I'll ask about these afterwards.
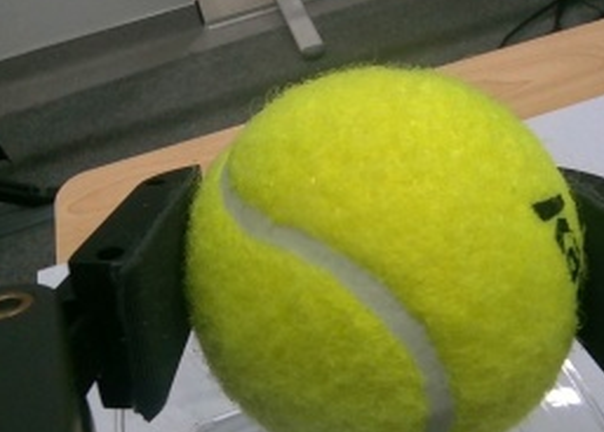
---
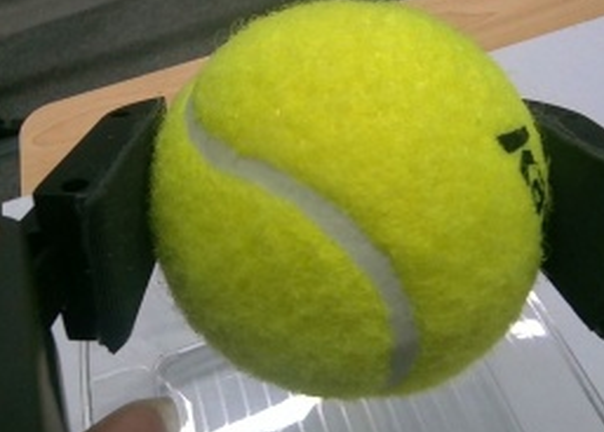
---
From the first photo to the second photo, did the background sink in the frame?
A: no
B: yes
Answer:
A: no
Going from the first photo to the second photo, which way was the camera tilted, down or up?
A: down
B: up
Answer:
A: down
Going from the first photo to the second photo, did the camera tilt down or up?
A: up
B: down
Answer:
B: down
